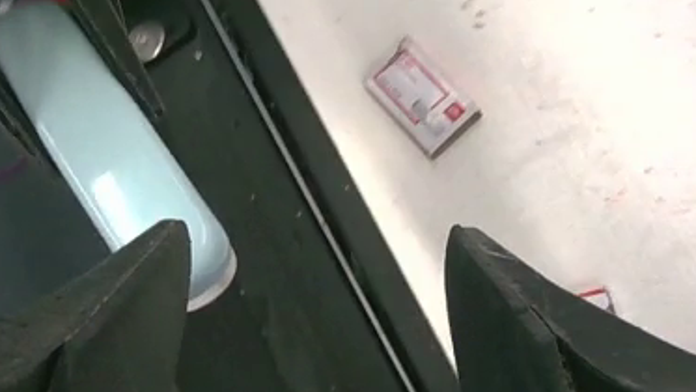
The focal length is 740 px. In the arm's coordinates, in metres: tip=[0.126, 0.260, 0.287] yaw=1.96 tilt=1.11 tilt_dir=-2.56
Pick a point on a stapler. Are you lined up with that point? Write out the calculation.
Stapler: at (101, 155)
Spot straight below the gripper: (506, 279)
Gap right in the image ≈ -0.074 m
Gap up in the image ≈ 0.027 m
Image right, in the arm's axes = (cos(yaw), sin(yaw)) = (cos(1.96), sin(1.96)) = (-0.379, 0.925)
Image up, in the arm's axes = (-sin(yaw), cos(yaw)) = (-0.925, -0.379)
Move = gap right * image right + gap up * image up = -0.074 * (-0.379, 0.925) + 0.027 * (-0.925, -0.379) = (0.003, -0.079) m
New position = tip + move = (0.126, 0.260) + (0.003, -0.079) = (0.129, 0.181) m
Length of the move = sqrt(0.003^2 + (-0.079)^2) = 0.079 m
Lined up (within 0.02 m)? 0.079 >= 0.02, so no
